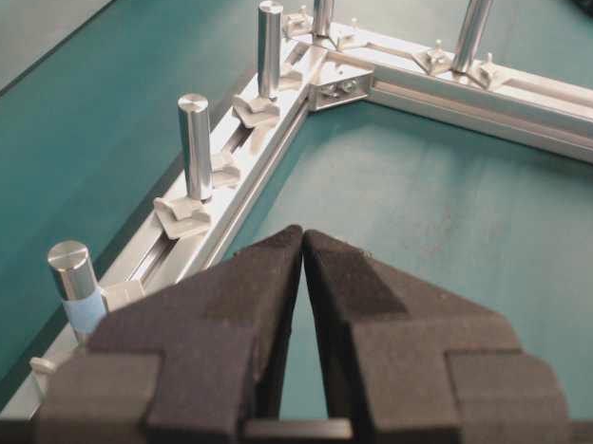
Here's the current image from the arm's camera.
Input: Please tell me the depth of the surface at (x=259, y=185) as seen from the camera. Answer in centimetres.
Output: About 30.6 centimetres
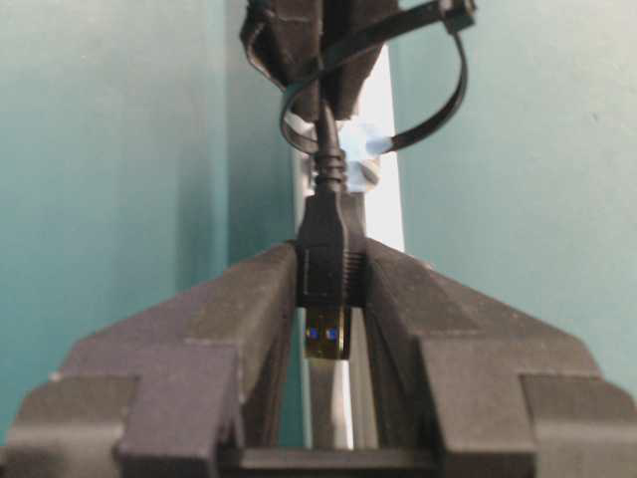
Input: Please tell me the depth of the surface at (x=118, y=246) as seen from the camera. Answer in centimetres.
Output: About 19.8 centimetres
